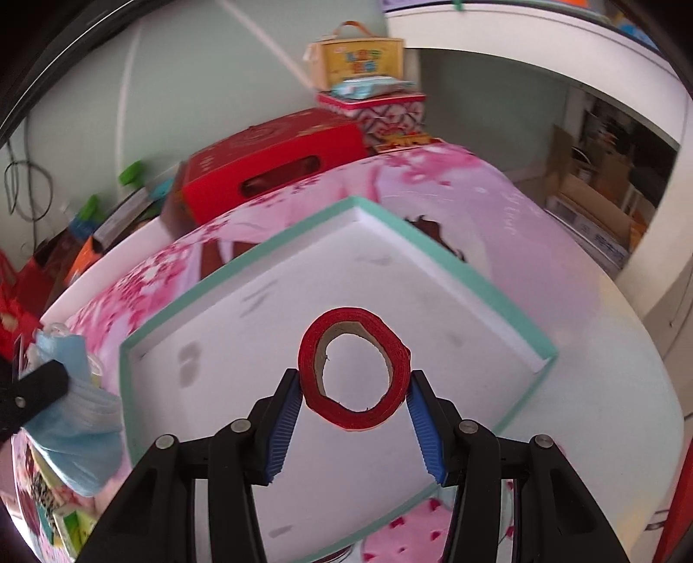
Range to the spot at [450, 345]? -> Maybe 7.0 inches.
Please identify which of the spot at [456, 315] and the spot at [165, 167] is nearest the camera. -> The nearer one is the spot at [456, 315].
Estimate the distance that separates the spot at [456, 315] and the spot at [227, 368]. -> Approximately 7.2 inches.
If I'm looking through this camera, how far away is the spot at [389, 351]? -> Its depth is about 4.6 inches.
What depth does the camera see the spot at [227, 368] at? -> It's 7.6 inches away.
